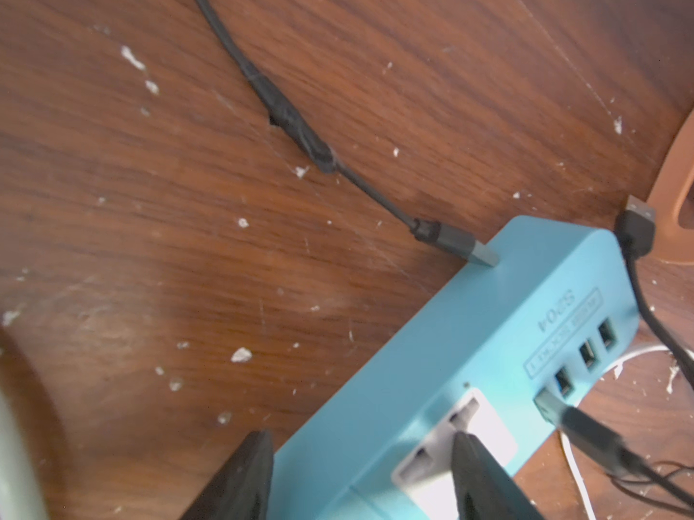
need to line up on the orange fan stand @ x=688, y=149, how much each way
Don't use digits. Right: one hundred sixty millimetres, up: fifty-five millimetres
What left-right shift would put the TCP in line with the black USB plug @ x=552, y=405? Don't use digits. Right: sixty-one millimetres
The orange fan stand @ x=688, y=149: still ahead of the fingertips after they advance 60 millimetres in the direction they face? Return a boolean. True
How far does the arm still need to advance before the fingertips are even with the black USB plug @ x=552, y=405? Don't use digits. Seven millimetres
